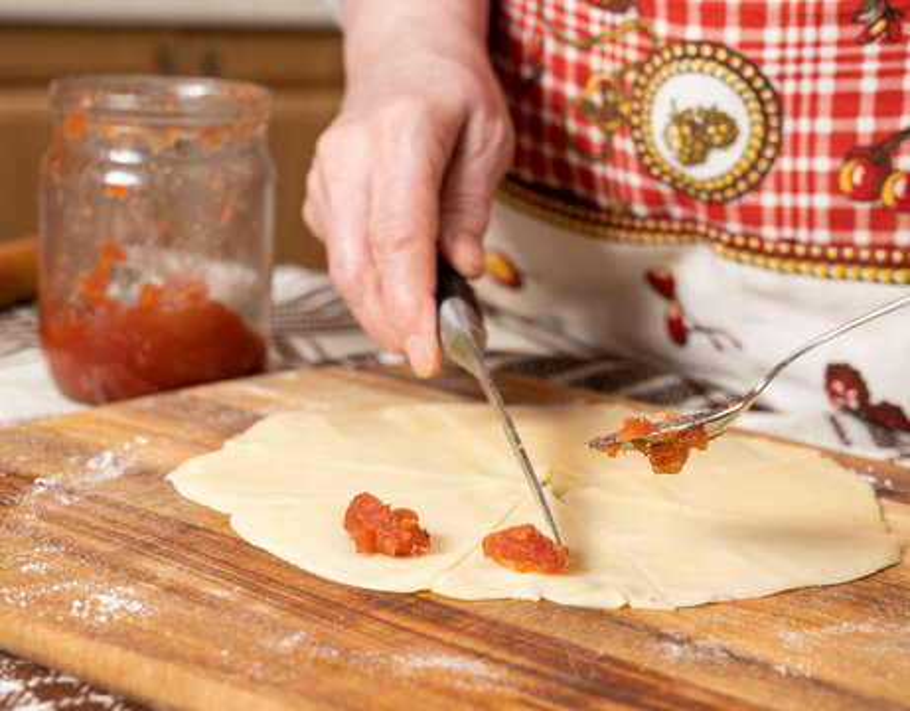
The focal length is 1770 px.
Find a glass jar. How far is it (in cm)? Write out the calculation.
Location: (156, 234)
Edges: (141, 392), (168, 79)
Apparent span = sqrt((168 - 141)^2 + (392 - 79)^2) = 314 px
True span: about 14.4 cm
Depth = focal length * true span / apparent span = 1770 * 14.4 / 314 = 81.2 cm
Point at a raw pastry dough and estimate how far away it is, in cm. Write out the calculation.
Location: (585, 488)
Edges: (170, 476), (893, 536)
Apparent span = sqrt((893 - 170)^2 + (536 - 476)^2) = 725 px
True span: about 29.5 cm
Depth = focal length * true span / apparent span = 1770 * 29.5 / 725 = 72.0 cm
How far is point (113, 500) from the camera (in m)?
0.71
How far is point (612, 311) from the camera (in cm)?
91.9
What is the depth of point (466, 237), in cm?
80.4
